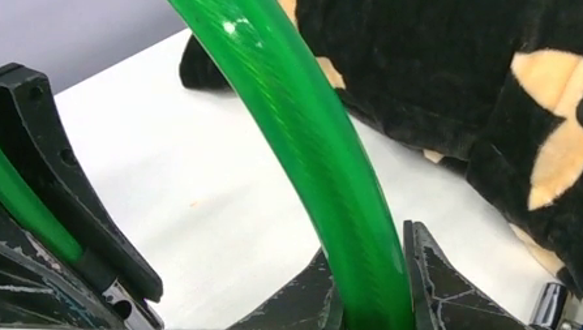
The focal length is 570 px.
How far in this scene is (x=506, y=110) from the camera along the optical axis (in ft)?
1.37

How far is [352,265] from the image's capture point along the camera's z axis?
0.09 metres

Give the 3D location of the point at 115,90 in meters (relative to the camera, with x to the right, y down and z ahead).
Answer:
(-0.210, -0.091, 0.735)

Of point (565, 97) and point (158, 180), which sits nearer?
point (565, 97)

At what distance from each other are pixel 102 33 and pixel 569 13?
0.60 metres

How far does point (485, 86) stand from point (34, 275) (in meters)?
0.33

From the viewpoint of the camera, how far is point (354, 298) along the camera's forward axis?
0.10m

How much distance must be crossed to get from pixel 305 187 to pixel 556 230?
14.62 inches

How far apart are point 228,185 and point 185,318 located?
144 mm

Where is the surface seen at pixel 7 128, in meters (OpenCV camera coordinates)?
(-0.123, -0.016, 0.272)

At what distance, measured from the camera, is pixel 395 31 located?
1.596 feet

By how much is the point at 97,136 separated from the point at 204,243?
22.0 centimetres

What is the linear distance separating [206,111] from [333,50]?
18.8cm

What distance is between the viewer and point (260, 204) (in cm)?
56.4

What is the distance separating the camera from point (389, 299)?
0.311ft

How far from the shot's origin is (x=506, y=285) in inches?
17.46

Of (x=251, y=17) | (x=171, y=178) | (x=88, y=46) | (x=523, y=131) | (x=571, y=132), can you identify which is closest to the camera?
(x=251, y=17)

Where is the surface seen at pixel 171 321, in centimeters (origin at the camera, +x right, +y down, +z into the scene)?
(-9.9, 13.4, 50.4)

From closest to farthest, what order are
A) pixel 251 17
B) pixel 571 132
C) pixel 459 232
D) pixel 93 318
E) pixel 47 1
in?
1. pixel 251 17
2. pixel 93 318
3. pixel 571 132
4. pixel 459 232
5. pixel 47 1

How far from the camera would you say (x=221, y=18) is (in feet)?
0.26

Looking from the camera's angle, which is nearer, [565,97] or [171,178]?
[565,97]

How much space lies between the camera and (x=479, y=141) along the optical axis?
0.46 m

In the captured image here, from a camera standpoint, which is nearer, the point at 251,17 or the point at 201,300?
the point at 251,17
